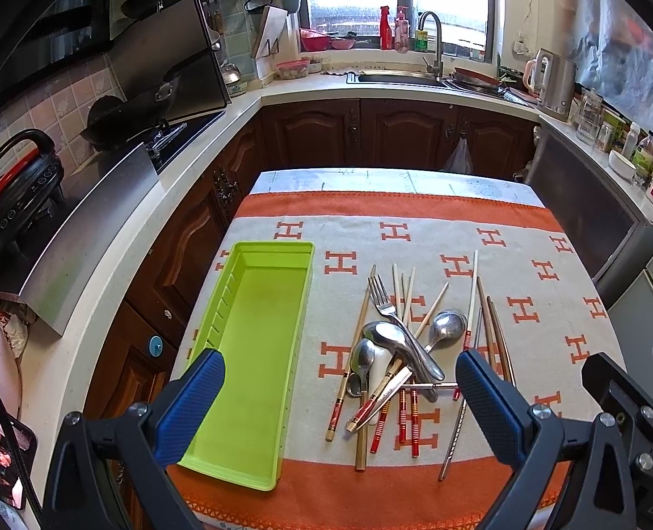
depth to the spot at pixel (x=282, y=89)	87.1 cm
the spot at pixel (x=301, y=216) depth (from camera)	47.8 cm
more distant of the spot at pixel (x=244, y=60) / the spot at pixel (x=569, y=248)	The spot at pixel (x=244, y=60)
